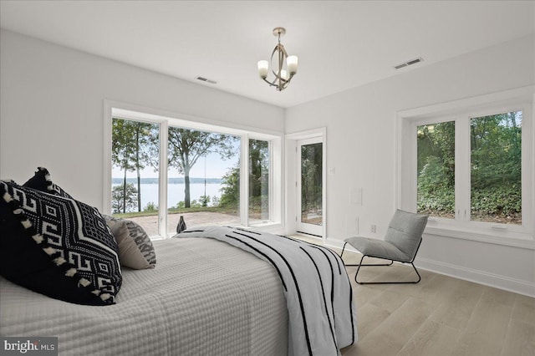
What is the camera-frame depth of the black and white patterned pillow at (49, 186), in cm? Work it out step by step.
Edge pixels: (23, 184), (73, 198)
Physical size parallel to the image plane: about 22.5 cm
Size in the image = sqrt((73 - 23)^2 + (198 - 184)^2) = 52 px
Focal length: about 270 px
Depth = focal length * physical size / size in the image = 270 * 22.5 / 52 = 116.8 cm
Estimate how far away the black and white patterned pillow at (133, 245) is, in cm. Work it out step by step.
Edge pixels: (103, 215), (153, 267)
Physical size parallel to the image plane: about 40.8 cm
Size in the image = sqrt((153 - 103)^2 + (267 - 215)^2) = 72 px
Depth = focal length * physical size / size in the image = 270 * 40.8 / 72 = 153.0 cm
